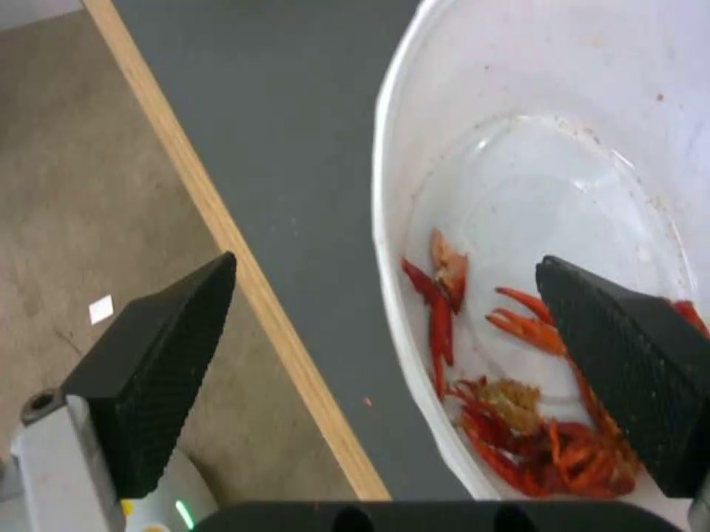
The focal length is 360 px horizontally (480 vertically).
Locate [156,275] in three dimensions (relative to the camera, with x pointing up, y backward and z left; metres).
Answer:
(-0.026, -1.032, 0.578)

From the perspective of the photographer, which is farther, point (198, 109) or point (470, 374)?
point (198, 109)

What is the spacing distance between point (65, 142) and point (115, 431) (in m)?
1.403

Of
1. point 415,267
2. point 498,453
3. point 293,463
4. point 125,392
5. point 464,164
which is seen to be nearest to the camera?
point 125,392

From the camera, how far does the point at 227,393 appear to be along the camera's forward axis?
3.194ft

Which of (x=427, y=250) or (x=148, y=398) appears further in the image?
(x=427, y=250)

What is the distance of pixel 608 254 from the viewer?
0.233m

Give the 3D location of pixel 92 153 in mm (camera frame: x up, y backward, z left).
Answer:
(260, -1115, 826)

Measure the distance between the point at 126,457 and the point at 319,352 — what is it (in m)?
0.154

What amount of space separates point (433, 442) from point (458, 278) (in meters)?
0.075

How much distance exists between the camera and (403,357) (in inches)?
5.13

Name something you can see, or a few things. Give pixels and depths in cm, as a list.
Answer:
- large white bowl (554, 171): 24.6 cm

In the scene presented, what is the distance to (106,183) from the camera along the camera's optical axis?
3.587 ft

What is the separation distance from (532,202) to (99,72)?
143.4 cm

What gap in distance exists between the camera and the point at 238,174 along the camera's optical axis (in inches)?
9.78

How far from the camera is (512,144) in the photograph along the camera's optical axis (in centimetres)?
25.1

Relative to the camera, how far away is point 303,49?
274mm

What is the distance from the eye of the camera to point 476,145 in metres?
0.254
